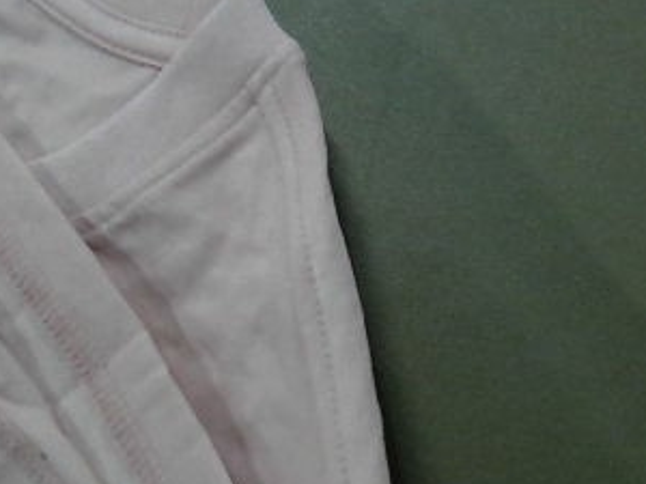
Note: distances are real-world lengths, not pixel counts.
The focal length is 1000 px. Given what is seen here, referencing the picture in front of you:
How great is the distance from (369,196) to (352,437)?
0.05 metres

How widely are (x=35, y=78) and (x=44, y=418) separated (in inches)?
3.07

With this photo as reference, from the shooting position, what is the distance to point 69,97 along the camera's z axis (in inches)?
8.92

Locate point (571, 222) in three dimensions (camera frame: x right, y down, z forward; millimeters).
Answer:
(53, -4, 215)

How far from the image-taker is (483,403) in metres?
0.21

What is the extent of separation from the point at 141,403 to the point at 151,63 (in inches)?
3.03

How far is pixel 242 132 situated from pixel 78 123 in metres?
0.04

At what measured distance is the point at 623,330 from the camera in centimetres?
21.0

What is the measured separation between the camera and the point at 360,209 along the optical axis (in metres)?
0.22

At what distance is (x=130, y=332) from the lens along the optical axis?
214mm

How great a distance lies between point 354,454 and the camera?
19.4cm

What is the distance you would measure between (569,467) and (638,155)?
0.221 ft

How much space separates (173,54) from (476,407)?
10.3 cm

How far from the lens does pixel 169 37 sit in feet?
0.74

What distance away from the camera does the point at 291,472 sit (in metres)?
0.20

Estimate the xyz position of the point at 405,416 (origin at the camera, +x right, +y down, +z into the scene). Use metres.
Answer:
(0.017, 0.037, 0.210)

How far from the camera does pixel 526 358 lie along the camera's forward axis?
0.691 ft

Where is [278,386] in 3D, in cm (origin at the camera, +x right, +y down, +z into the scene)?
(-0.9, 3.0, 20.8)
